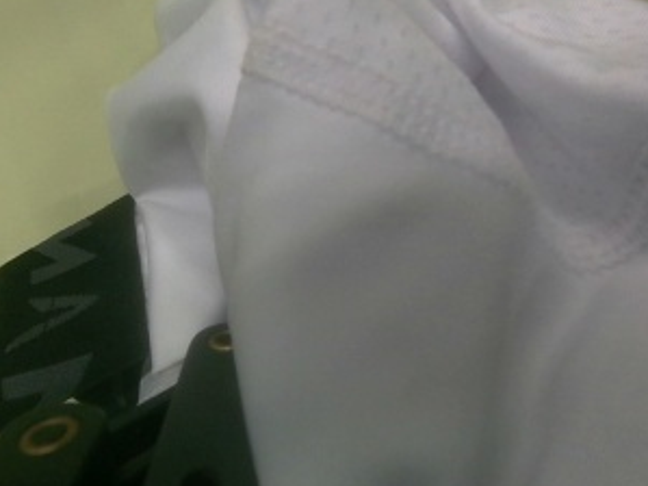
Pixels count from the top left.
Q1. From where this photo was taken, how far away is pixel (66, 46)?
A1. 5.9 in

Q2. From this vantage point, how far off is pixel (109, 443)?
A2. 2.5 in

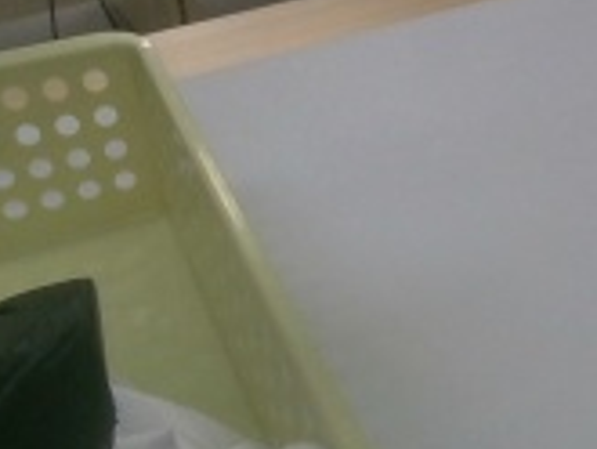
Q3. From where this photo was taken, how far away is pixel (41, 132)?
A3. 12.4 in

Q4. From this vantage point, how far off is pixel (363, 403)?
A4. 10.7 in

